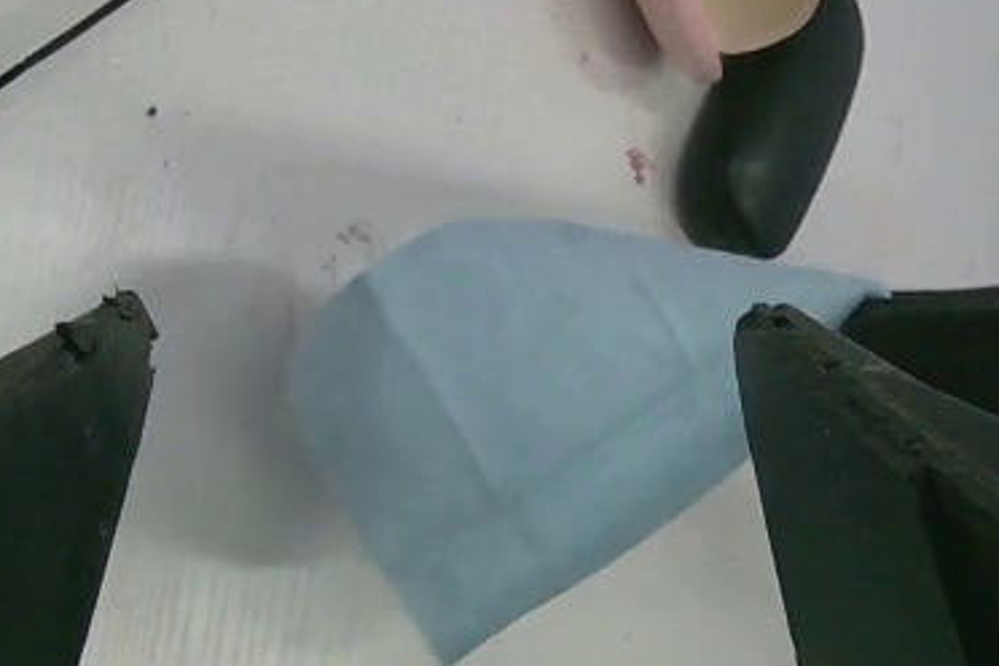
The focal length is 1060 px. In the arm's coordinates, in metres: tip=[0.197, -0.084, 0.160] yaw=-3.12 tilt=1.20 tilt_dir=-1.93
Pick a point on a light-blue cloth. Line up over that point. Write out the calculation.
Light-blue cloth: at (514, 396)
Where the gripper would land: (43, 344)
Gap right in the image ≈ 0.070 m
Gap up in the image ≈ -0.012 m
Image right, in the arm's axes = (cos(yaw), sin(yaw)) = (cos(-3.12), sin(-3.12)) = (-1.000, -0.022)
Image up, in the arm's axes = (-sin(yaw), cos(yaw)) = (0.022, -1.000)
Move = gap right * image right + gap up * image up = 0.070 * (-1.000, -0.022) + (-0.012) * (0.022, -1.000) = (-0.070, 0.010) m
New position = tip + move = (0.197, -0.084) + (-0.070, 0.010) = (0.127, -0.074) m
Distance to move = sqrt((-0.070)^2 + 0.010^2) = 0.071 m
Lined up already (within 0.02 m)? 0.071 >= 0.02, so no
